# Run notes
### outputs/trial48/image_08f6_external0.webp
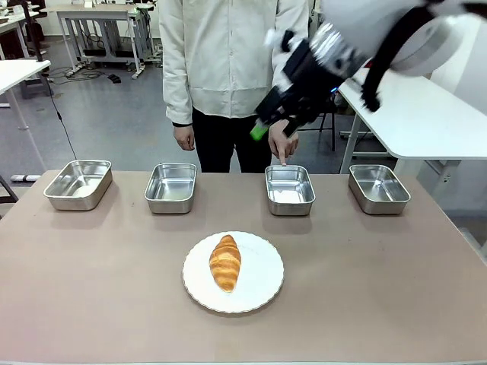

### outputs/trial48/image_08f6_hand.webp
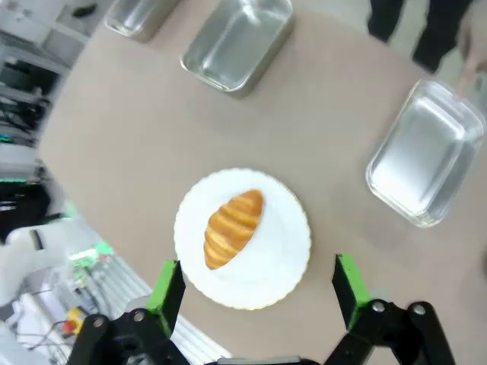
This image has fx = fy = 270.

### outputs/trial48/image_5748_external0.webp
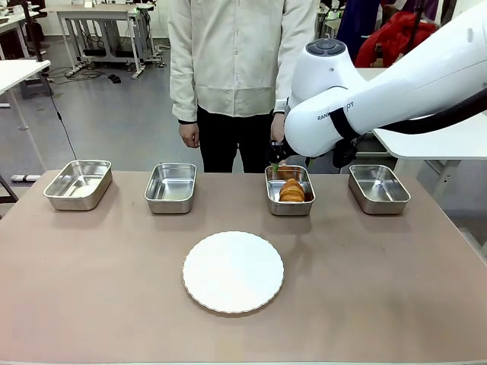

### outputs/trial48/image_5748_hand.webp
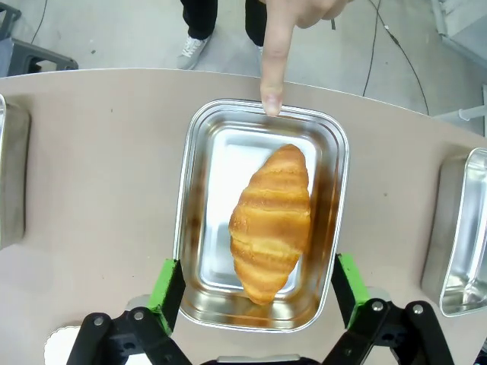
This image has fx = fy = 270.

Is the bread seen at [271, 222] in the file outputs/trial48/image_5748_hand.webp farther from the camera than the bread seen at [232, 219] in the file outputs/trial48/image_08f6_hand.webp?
no

